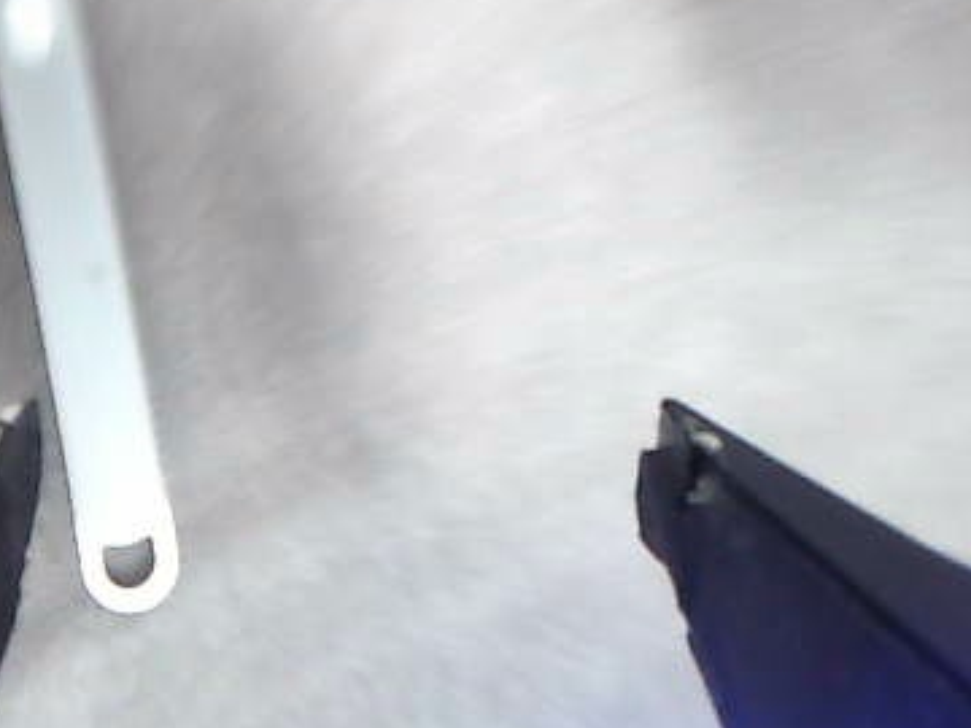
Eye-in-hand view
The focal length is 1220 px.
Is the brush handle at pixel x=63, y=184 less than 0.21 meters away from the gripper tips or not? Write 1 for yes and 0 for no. 1
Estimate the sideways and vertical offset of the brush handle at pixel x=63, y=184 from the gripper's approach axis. 0.063 meters to the left; 0.021 meters down
